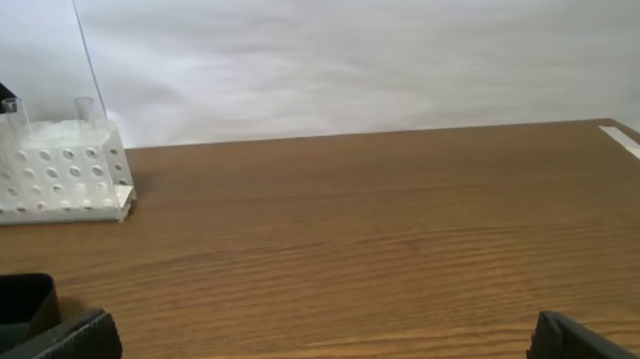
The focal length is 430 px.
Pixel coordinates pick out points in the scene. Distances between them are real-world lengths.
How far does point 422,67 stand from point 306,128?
187mm

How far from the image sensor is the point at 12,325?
324mm

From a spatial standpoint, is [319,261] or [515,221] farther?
[515,221]

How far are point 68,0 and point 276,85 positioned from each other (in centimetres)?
26.5

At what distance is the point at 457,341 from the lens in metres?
0.31

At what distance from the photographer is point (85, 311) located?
340 millimetres

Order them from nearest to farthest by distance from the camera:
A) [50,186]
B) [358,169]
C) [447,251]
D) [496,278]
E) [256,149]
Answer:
[496,278] < [447,251] < [50,186] < [358,169] < [256,149]

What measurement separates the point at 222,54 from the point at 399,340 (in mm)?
427

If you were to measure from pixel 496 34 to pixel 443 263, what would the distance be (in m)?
0.38

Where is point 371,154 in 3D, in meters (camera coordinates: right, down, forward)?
(0.071, -0.033, 0.588)

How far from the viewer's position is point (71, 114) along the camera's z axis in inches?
22.85

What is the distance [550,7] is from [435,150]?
25.3cm

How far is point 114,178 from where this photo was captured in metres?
0.45

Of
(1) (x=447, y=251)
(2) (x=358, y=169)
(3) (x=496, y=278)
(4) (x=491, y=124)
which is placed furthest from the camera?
(4) (x=491, y=124)

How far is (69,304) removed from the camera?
1.137 ft

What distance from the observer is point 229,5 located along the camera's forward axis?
21.44 inches

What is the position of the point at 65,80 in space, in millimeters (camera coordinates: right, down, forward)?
(-328, -128, 560)

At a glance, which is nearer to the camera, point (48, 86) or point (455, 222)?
point (455, 222)

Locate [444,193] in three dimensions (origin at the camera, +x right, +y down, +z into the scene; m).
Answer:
(0.145, 0.017, 0.497)

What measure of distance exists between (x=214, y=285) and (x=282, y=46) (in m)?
0.34

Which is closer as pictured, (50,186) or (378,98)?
(50,186)

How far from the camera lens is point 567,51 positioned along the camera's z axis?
637mm

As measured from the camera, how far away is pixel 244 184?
520 mm
